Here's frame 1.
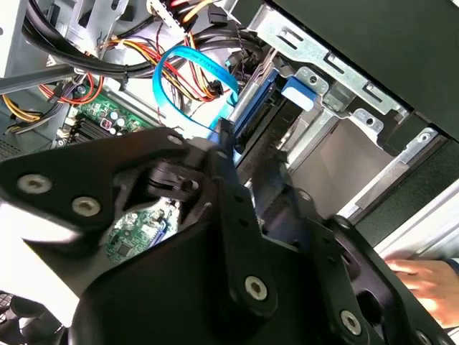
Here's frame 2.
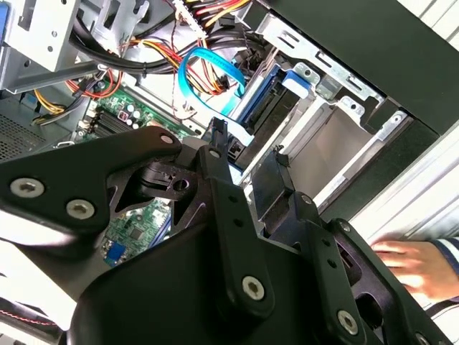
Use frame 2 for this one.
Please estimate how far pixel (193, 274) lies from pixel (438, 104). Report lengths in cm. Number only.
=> 16.5
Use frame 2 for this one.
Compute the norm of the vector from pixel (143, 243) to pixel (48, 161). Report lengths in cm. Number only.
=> 39.2
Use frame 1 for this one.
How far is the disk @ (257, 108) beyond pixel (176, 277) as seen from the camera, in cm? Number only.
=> 8.9
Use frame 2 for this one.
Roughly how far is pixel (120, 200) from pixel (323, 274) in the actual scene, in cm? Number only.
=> 6.9
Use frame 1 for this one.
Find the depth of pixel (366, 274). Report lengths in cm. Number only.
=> 9.9
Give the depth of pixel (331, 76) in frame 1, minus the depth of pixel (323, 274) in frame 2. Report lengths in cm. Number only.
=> 4.8
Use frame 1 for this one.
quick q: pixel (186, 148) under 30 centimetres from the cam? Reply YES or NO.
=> YES
